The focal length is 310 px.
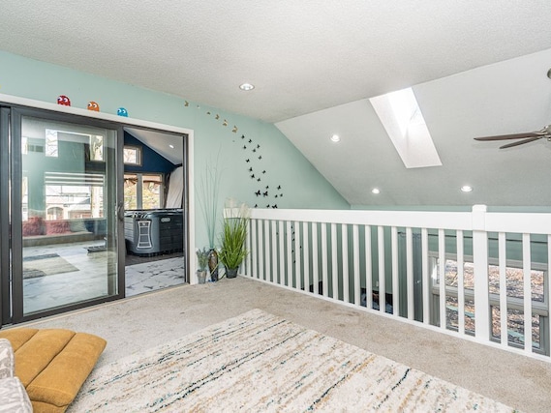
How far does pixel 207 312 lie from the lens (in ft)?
9.22

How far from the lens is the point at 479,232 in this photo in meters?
2.11

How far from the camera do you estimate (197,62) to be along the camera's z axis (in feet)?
9.08

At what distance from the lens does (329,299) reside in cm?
305

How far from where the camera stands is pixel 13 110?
8.76 feet

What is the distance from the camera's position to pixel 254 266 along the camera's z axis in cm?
400

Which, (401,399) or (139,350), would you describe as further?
(139,350)

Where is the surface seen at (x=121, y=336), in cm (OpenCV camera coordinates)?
(-117, 99, 238)

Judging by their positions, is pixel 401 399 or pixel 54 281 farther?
pixel 54 281

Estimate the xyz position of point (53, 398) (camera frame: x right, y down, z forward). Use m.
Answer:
(-1.01, 0.87, 1.43)

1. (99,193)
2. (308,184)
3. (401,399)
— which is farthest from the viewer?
(308,184)

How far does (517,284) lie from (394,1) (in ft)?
19.2

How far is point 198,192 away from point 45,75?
181cm

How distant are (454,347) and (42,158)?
3.72 meters

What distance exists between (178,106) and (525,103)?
3794 mm

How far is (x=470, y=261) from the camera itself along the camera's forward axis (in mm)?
5582

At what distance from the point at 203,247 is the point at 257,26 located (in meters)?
2.60

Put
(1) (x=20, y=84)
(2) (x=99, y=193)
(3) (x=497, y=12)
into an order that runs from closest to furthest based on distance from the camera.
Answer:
(3) (x=497, y=12), (1) (x=20, y=84), (2) (x=99, y=193)

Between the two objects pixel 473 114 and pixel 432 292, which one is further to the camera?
pixel 432 292

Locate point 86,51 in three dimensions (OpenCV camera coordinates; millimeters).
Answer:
(-1561, -1285, 2598)

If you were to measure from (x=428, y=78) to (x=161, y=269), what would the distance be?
454 centimetres

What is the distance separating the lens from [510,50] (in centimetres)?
250

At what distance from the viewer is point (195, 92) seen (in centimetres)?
349
